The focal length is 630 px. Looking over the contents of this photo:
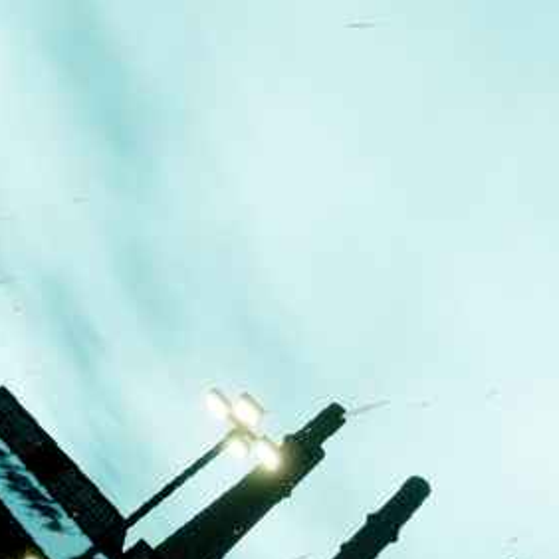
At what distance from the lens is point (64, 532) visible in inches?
982

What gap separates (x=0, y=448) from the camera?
28.0 metres

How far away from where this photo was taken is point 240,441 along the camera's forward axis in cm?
1594

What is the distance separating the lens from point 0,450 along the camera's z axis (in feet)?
90.8

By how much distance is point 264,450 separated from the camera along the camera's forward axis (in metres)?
15.2
